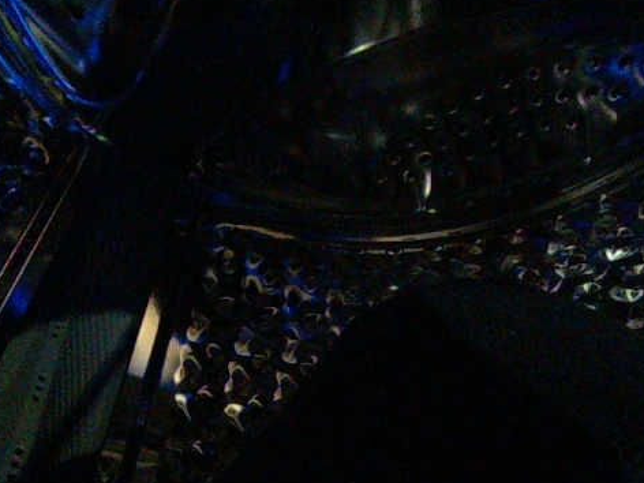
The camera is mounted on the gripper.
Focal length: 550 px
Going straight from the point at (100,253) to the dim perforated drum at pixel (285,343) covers 12.7 cm.
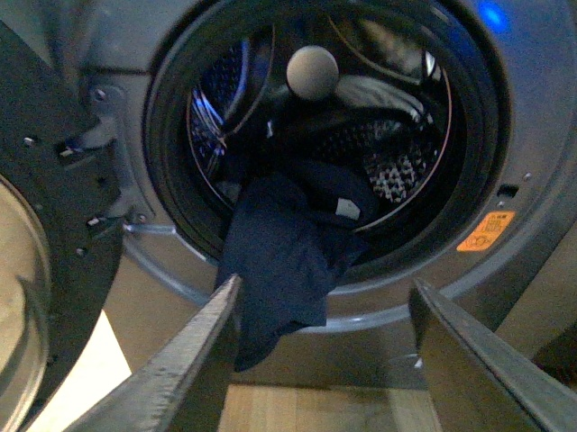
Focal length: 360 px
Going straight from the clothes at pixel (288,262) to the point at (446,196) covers 21.9 cm.
